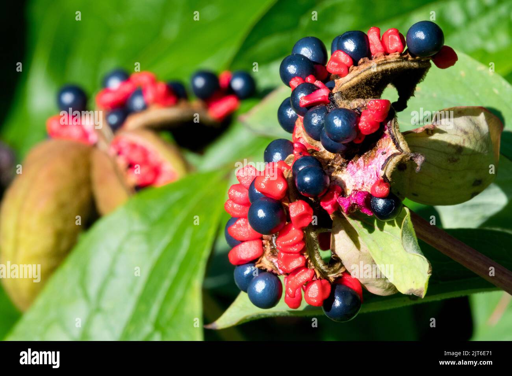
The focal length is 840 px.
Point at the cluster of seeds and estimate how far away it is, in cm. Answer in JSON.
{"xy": [308, 176], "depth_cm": 14.6}
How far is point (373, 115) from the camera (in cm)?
14.5
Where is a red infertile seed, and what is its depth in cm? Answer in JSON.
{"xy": [245, 252], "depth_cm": 16.1}
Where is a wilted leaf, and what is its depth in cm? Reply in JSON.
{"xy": [452, 157], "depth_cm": 15.9}
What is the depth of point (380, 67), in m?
0.151
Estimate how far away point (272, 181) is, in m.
0.150
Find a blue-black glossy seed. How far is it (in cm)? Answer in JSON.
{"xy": [342, 304], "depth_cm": 15.6}
